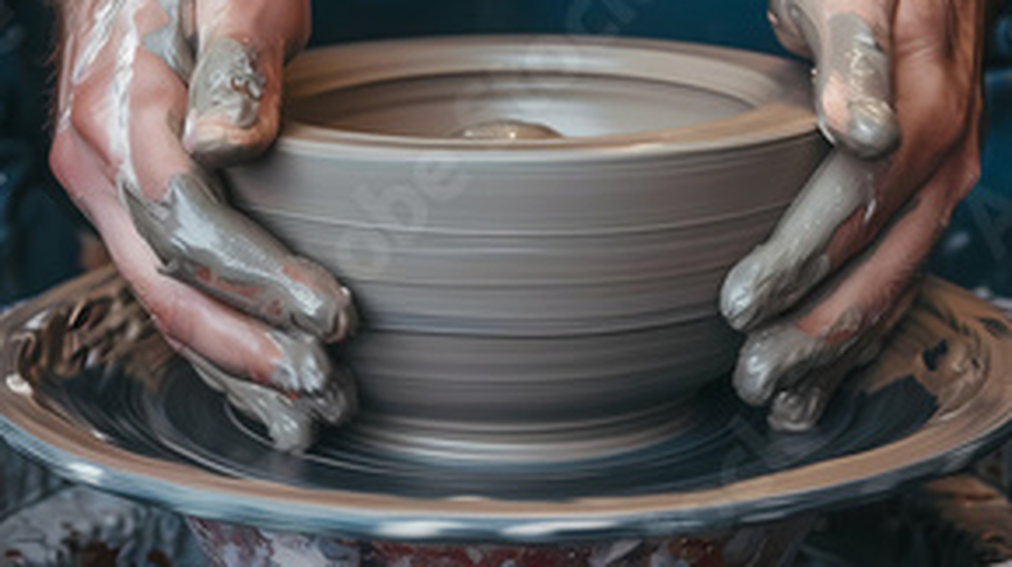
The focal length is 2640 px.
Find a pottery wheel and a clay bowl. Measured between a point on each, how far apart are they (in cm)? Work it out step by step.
Pottery wheel: pixel (400, 491), depth ≈ 93.0 cm
Clay bowl: pixel (530, 225), depth ≈ 90.3 cm
Gap in the image plane ≈ 10.6 cm
Depth gap = 93.0 - 90.3 = 2.7 cm
Total distance = sqrt(gap in the image plane^2 + depth gap^2) = sqrt(10.6^2 + 2.7^2) = 10.9 cm
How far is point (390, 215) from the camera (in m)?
0.907
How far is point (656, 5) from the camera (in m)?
1.380
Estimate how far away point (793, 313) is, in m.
0.947
